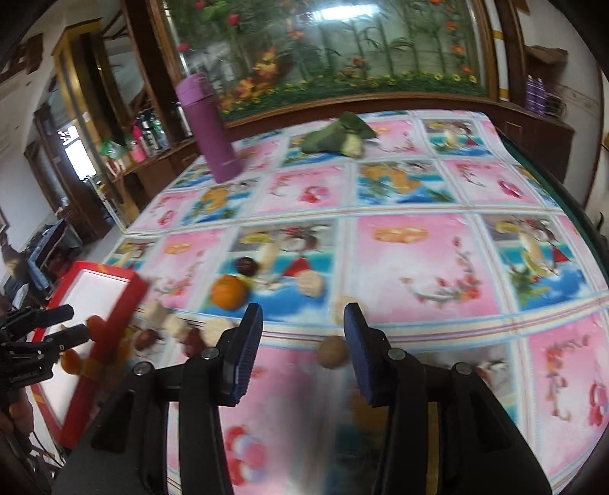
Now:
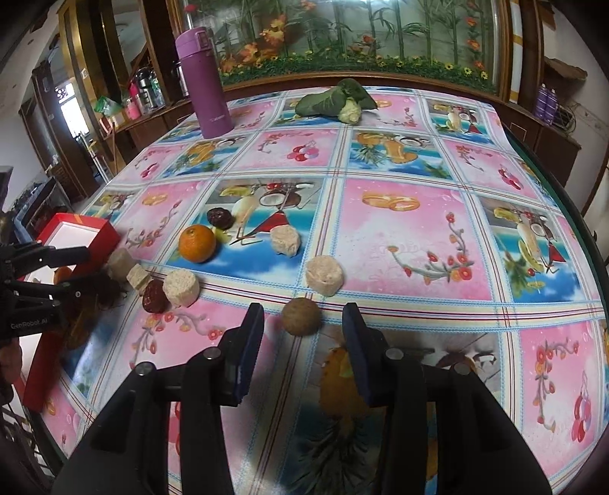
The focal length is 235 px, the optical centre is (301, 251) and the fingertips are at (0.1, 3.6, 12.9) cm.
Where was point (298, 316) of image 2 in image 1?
[330, 352]
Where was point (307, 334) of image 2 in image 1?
[339, 365]
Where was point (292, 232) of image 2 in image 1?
[315, 276]
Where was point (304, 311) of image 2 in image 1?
[335, 347]
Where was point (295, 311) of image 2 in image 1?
[327, 348]
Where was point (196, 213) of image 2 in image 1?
[222, 261]
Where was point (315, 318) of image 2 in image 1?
[344, 352]
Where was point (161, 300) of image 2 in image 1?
[201, 347]
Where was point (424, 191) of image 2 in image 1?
[431, 219]
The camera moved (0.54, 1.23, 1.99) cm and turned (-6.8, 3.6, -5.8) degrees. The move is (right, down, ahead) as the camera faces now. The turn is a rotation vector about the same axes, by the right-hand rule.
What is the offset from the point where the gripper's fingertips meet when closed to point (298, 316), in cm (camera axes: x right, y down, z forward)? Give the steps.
Match in image 1: (330, 352)
Lens distortion: small
Corrected for the turn = (330, 352) rotated by (6.8, -3.6, 5.8) degrees = (306, 322)
Shift in x = 306 - 298 = 8 px, too small to triangulate
Depth by eye ≈ 12.7 cm
Right of the camera = (x - centre x) × depth / focal length = (298 - 301) × 12.7 / 235 = -0.2 cm
Down from the camera = (y - centre y) × depth / focal length = (316 - 251) × 12.7 / 235 = 3.5 cm
From the fingertips = (right, down, depth) - fingertips = (-0.2, 3.5, 12.7) - (0.1, 3.6, 12.9) = (-0.3, -0.1, -0.2) cm
Between the fingers? yes
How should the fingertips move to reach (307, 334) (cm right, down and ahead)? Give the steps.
Match in image 1: (339, 365)
Lens distortion: small
Corrected for the turn = (339, 365) rotated by (6.8, -3.6, 5.8) degrees = (313, 334)
Shift in x = 313 - 307 = 6 px, too small to triangulate
Depth by eye ≈ 13.0 cm
Right of the camera ≈ 0.4 cm
Down from the camera ≈ 4.8 cm
From the fingertips = (right, down, depth) - fingertips = (0.4, 4.8, 13.0) - (0.1, 3.6, 12.9) = (0.3, 1.2, 0.1) cm
Between the fingers? maybe
